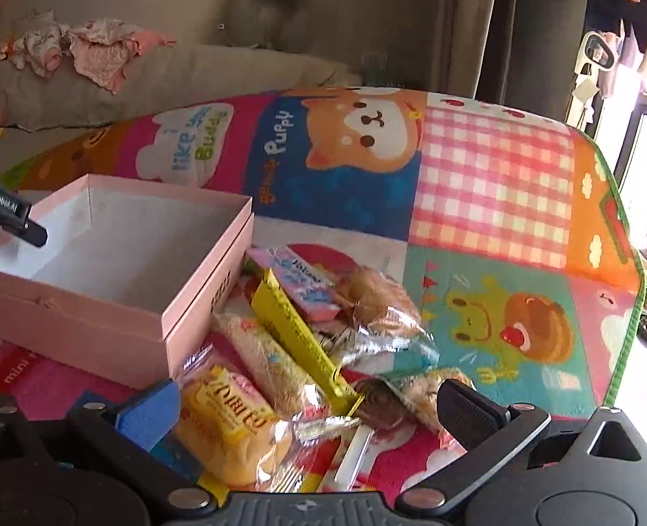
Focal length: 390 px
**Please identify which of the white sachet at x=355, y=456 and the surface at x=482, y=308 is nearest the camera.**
the white sachet at x=355, y=456

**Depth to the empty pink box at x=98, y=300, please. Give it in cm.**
20.1 centimetres

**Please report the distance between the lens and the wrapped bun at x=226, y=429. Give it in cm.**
18.3 centimetres

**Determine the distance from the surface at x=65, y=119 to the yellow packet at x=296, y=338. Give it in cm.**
134.7 centimetres

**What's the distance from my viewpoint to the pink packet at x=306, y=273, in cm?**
34.3 centimetres

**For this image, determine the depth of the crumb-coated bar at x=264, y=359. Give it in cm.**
24.1 centimetres

